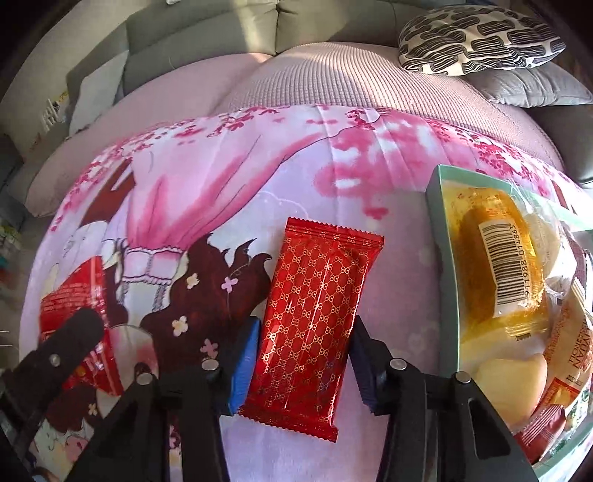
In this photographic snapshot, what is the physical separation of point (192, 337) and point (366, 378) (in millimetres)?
105

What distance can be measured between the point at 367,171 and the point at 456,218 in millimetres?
84

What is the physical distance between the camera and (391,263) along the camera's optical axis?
0.13 metres

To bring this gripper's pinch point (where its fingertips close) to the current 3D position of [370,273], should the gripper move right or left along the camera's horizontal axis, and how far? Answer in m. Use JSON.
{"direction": "right", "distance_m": 0.041}

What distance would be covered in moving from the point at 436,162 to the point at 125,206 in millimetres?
302

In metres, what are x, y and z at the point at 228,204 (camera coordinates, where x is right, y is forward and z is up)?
(-0.056, 0.168, 0.045)

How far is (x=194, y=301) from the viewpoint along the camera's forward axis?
13.6 cm

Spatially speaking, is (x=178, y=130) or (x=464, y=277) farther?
(x=178, y=130)

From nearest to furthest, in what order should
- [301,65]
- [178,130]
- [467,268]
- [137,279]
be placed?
[467,268] < [137,279] < [178,130] < [301,65]

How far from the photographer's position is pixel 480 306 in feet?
0.28

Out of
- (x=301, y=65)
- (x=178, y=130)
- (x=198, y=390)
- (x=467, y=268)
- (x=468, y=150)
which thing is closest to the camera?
(x=198, y=390)

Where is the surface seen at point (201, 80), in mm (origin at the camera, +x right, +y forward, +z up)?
(-248, 399, 455)

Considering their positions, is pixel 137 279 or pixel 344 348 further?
pixel 137 279

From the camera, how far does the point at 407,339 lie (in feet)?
0.37

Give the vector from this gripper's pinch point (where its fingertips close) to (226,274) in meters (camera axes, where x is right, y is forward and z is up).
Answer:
(-0.049, 0.013, 0.028)

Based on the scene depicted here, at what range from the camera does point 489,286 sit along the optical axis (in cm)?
8.2

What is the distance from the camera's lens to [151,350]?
0.12 metres

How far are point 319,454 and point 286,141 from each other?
24.2cm

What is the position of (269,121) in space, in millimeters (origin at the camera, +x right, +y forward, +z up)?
(-34, 215, 154)

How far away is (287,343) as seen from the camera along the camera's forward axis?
105 millimetres

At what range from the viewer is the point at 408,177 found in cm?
16.4

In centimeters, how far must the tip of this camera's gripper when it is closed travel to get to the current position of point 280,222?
7.0

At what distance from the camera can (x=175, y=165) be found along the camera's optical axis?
197 millimetres

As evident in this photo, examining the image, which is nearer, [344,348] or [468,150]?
[344,348]

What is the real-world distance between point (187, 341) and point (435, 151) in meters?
0.26

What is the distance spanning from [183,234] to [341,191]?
0.411ft

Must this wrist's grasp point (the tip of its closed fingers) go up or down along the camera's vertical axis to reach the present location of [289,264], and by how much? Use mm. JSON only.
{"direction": "up", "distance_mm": 35}
